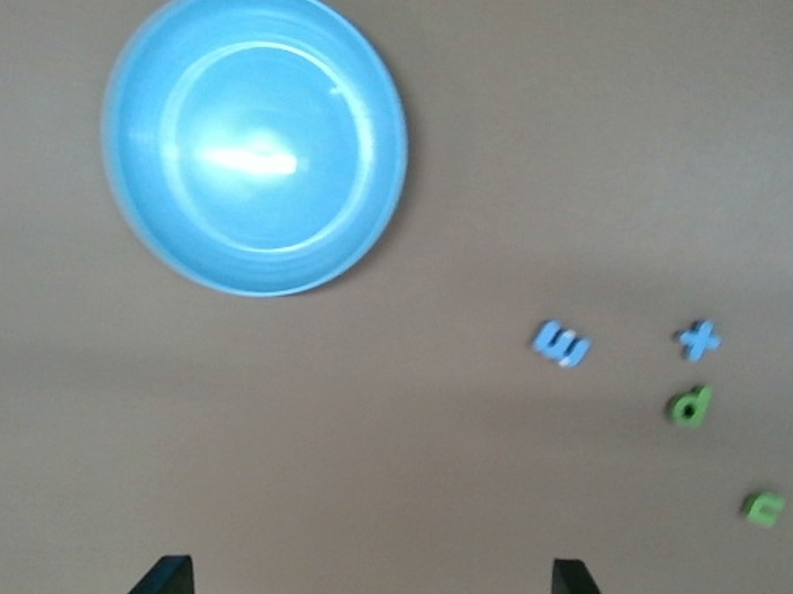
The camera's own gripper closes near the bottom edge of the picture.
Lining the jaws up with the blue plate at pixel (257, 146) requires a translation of 9.6 centimetres left and 19.0 centimetres up.
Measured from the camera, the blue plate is 41.9 centimetres away.
